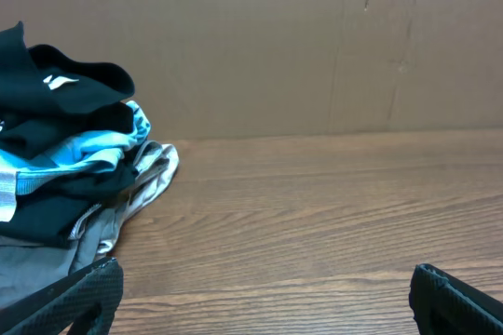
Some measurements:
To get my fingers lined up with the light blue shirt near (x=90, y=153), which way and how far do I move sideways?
0.179 m to the left.
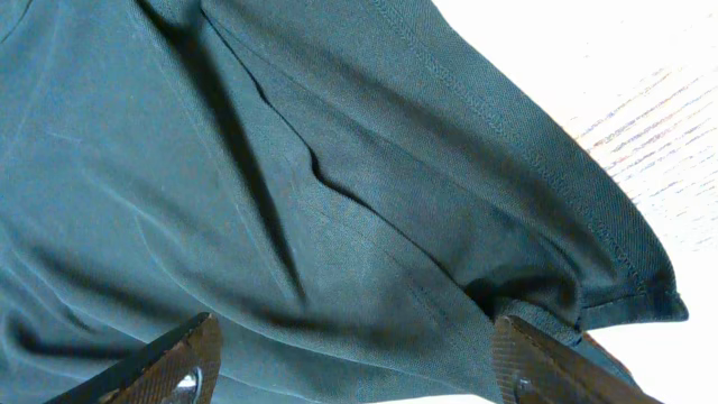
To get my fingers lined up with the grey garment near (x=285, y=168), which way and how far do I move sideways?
0.039 m to the left.
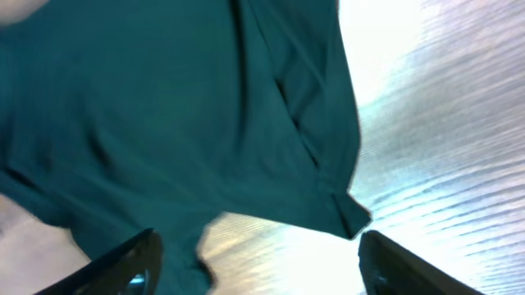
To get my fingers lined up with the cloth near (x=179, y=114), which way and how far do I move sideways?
0.103 m to the left.
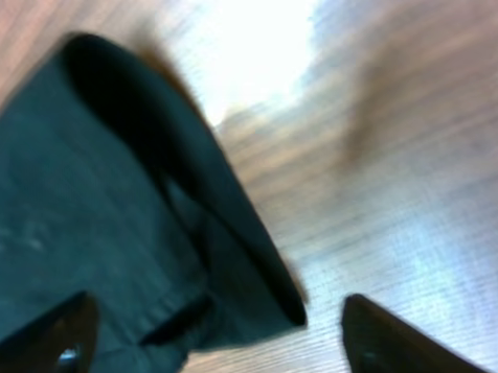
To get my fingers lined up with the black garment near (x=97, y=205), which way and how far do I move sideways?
0.057 m to the left.
